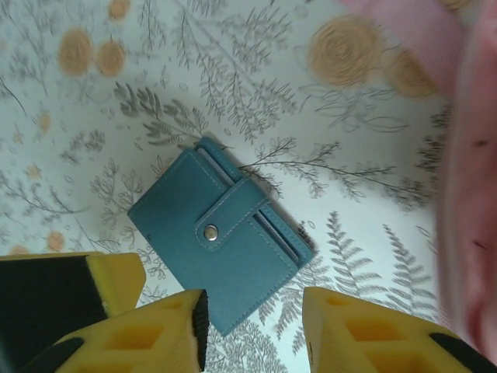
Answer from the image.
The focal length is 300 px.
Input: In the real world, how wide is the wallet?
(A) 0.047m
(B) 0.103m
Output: (B) 0.103m
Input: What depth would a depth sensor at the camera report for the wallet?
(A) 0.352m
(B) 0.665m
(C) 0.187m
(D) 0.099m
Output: (C) 0.187m
